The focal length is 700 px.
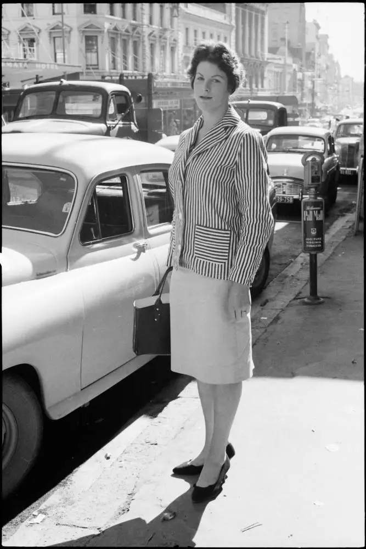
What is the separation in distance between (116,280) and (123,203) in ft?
2.04

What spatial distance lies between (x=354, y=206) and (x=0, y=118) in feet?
32.0

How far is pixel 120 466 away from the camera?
3555 millimetres

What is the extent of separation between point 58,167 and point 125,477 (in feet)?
5.65

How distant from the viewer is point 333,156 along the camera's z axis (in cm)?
1405

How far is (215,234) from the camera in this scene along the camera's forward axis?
289 cm

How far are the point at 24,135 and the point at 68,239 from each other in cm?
109

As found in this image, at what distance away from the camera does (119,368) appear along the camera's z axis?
399cm

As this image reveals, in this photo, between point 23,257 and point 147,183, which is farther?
point 147,183

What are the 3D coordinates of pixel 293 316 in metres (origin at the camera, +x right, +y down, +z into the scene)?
(0.94, 0.36, 5.95)

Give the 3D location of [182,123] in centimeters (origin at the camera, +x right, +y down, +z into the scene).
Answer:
(-3, -714, 3294)

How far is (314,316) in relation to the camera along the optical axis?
5926mm

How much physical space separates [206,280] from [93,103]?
10194 mm

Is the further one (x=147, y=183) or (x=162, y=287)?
(x=147, y=183)

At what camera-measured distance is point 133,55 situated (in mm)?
63125

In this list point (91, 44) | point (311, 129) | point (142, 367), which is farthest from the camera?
point (91, 44)

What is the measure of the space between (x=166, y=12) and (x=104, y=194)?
69.0 meters

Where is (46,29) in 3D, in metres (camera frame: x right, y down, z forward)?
(-11.32, -20.25, 57.59)

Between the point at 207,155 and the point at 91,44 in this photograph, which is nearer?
the point at 207,155

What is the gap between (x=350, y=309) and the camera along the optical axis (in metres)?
6.12

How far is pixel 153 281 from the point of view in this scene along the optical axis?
423 cm

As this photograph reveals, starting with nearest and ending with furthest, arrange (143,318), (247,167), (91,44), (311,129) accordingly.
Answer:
(247,167) → (143,318) → (311,129) → (91,44)

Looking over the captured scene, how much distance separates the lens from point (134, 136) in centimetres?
1320
